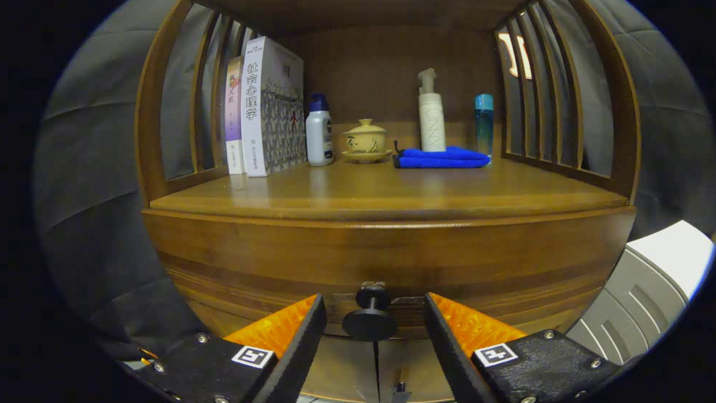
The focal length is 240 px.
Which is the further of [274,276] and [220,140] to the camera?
[220,140]

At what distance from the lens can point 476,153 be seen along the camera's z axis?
1.018 feet

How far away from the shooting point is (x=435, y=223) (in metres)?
0.15

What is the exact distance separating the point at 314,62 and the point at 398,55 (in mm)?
186

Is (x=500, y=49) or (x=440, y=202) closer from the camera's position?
(x=440, y=202)

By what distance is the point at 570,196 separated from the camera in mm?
155

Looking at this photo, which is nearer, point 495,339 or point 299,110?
point 495,339

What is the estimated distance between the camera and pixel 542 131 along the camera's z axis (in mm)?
277

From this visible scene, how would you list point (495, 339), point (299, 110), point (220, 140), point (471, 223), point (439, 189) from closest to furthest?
point (495, 339) < point (471, 223) < point (439, 189) < point (220, 140) < point (299, 110)

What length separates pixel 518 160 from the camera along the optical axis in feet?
1.20

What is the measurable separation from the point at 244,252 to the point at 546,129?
43.7cm

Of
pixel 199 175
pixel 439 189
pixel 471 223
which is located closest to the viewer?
pixel 471 223

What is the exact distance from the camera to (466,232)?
14.8 centimetres

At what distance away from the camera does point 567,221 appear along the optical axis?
5.29 inches

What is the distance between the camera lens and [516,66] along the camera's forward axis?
12.08 inches

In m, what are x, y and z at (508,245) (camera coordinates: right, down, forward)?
(0.109, 0.038, 0.146)

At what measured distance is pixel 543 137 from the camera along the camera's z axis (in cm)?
27.9

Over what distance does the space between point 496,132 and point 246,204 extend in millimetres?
493

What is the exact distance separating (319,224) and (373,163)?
9.34 inches

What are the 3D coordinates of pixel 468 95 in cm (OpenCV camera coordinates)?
(23.0, -25.7, 41.5)

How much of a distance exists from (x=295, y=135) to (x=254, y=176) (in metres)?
0.13

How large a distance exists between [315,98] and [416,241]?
12.37 inches

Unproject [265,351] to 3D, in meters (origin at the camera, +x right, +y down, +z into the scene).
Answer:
(-0.037, 0.067, 0.068)
